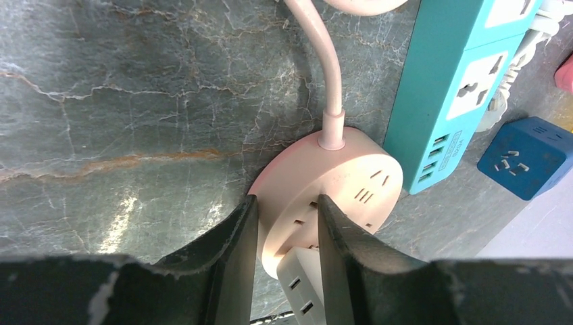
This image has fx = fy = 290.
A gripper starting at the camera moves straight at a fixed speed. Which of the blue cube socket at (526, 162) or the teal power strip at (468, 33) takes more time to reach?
the blue cube socket

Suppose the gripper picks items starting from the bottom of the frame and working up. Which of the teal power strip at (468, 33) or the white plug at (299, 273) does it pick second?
the teal power strip

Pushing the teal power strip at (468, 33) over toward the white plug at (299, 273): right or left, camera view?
left

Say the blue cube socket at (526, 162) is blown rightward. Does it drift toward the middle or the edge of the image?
the edge

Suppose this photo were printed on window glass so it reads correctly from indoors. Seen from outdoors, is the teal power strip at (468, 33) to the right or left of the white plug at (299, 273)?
left

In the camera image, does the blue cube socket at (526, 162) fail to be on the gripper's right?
no

